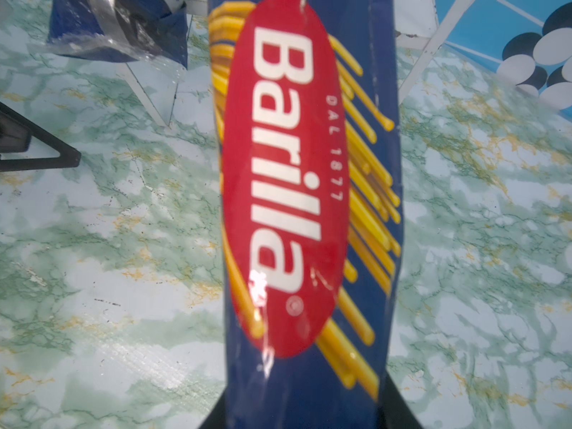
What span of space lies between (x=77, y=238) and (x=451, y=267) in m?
0.456

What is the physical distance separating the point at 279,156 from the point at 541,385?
17.07 inches

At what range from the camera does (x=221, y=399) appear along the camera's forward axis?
6.7 cm

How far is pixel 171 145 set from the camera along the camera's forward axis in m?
0.330

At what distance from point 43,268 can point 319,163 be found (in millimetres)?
355

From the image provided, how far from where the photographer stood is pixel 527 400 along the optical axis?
0.873 feet

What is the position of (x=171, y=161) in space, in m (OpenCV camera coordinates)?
(-0.146, -0.065, 0.324)

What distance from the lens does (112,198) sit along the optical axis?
30.8 cm

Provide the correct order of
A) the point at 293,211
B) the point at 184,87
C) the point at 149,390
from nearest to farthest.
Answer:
the point at 293,211 < the point at 149,390 < the point at 184,87

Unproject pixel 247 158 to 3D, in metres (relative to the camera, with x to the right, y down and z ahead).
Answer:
(-0.009, -0.014, 0.063)

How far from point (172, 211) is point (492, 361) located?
1.403ft

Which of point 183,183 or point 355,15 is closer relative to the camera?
point 355,15

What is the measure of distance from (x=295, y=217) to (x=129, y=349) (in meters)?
0.294

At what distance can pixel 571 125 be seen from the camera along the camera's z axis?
1.235 ft

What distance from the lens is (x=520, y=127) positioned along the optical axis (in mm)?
368

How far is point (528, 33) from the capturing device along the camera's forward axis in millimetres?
356

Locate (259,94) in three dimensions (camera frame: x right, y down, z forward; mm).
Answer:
(-7, -30, 64)

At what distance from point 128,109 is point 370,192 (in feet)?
1.260

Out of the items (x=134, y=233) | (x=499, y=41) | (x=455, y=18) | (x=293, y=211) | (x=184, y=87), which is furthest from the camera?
(x=499, y=41)

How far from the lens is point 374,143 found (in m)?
0.065

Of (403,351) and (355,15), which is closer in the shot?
(355,15)

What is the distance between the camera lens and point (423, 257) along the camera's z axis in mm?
305

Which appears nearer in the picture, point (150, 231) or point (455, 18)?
point (455, 18)
